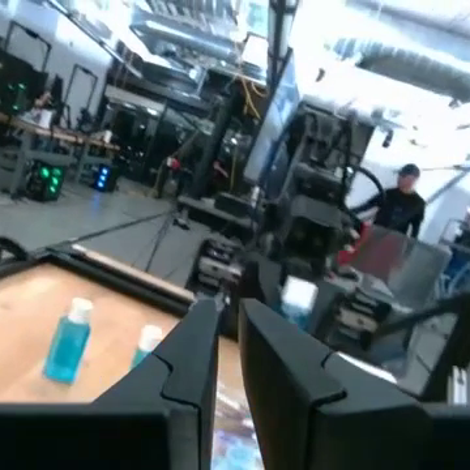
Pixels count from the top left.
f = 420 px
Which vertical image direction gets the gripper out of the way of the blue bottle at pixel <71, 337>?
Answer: up
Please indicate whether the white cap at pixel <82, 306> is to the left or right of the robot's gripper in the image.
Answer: left
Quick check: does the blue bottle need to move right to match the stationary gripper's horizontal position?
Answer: yes
